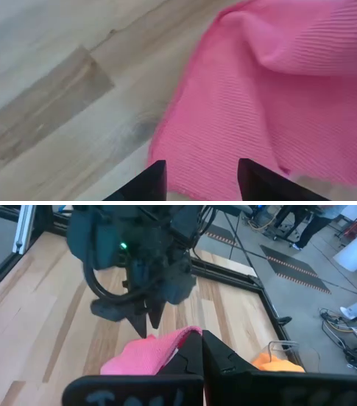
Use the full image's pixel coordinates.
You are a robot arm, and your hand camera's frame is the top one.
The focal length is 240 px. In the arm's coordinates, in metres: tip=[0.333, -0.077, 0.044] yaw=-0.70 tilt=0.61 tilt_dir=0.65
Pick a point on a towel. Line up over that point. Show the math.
Towel: at (295, 110)
Where the gripper would land: (186, 174)
Gap right in the image ≈ 0.064 m
Gap up in the image ≈ 0.037 m
Image right, in the arm's axes = (cos(yaw), sin(yaw)) = (cos(-0.70), sin(-0.70)) = (0.765, -0.644)
Image up, in the arm's axes = (-sin(yaw), cos(yaw)) = (0.644, 0.765)
Move = gap right * image right + gap up * image up = 0.064 * (0.765, -0.644) + 0.037 * (0.644, 0.765) = (0.073, -0.013) m
New position = tip + move = (0.333, -0.077) + (0.073, -0.013) = (0.406, -0.090) m
Length of the move = sqrt(0.073^2 + (-0.013)^2) = 0.074 m
Already lined up (within 0.02 m)? 0.074 >= 0.02, so no
